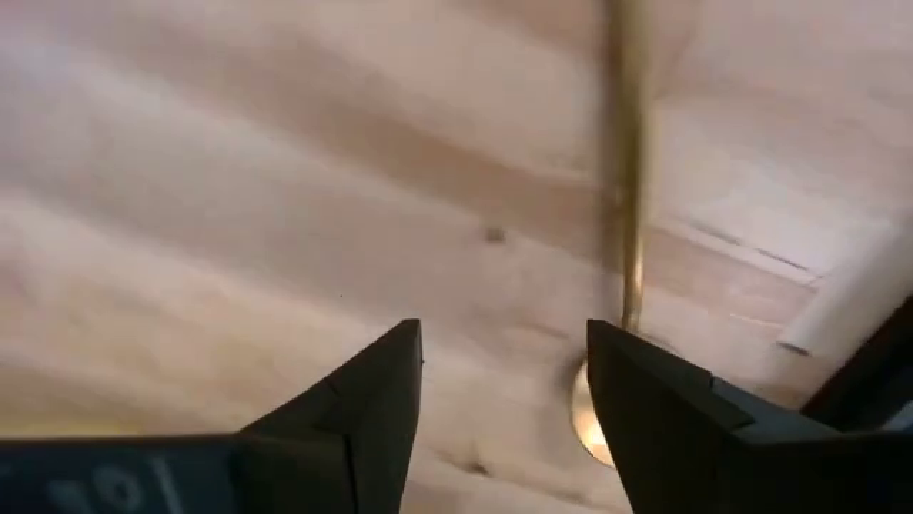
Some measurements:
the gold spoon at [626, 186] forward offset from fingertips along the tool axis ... 1 inch.
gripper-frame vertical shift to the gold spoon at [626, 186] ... It's 3.1 cm up.
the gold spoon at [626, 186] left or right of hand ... Right.
